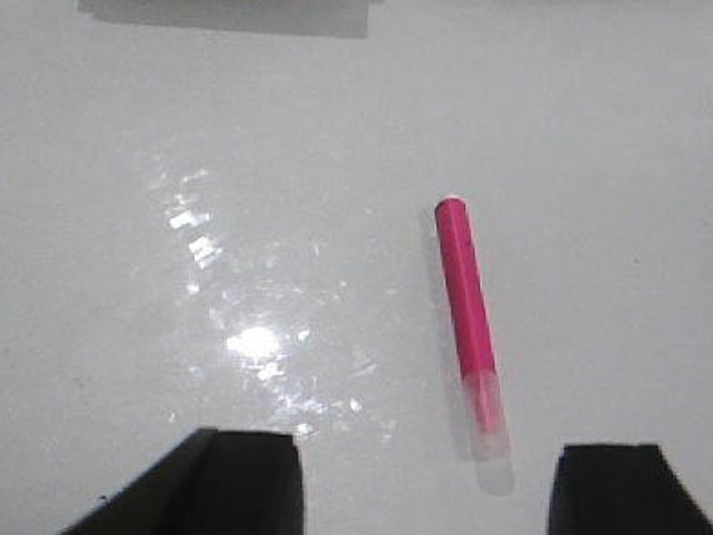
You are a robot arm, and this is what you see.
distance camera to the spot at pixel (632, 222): 429 millimetres
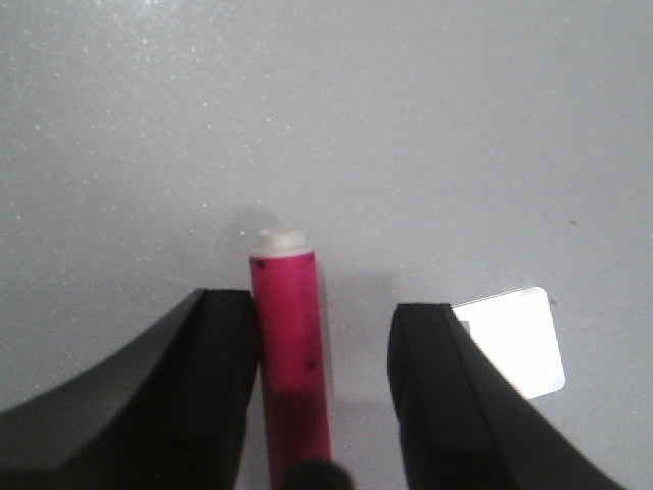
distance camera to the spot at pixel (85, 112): 134 millimetres
